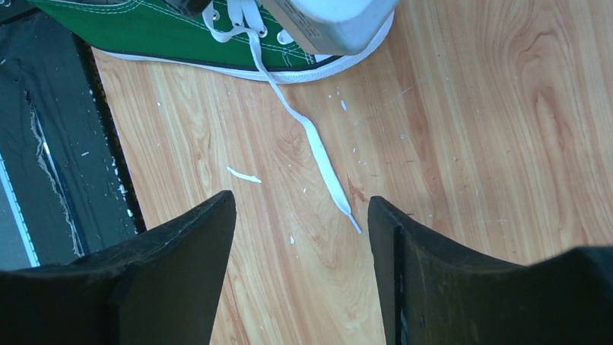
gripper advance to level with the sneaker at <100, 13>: 15 cm.
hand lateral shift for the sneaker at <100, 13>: Left: 15 cm.
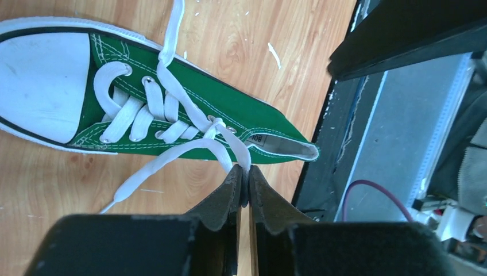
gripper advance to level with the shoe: 5 cm.
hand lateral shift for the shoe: Left: 10 cm.
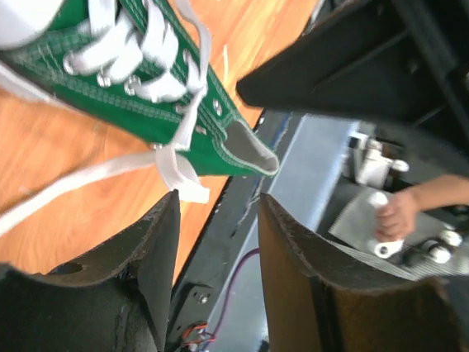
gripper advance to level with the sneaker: 5 cm.
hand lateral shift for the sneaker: Left: 6 cm.
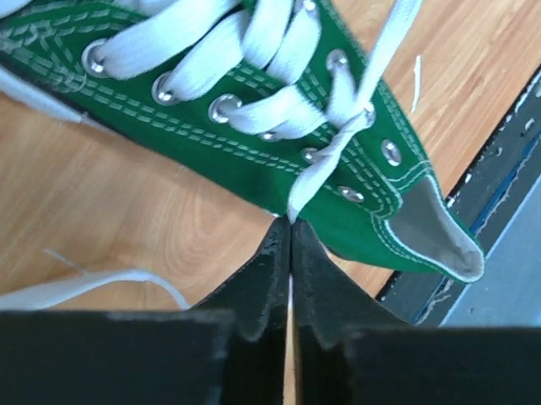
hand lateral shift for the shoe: Left: 3 cm.
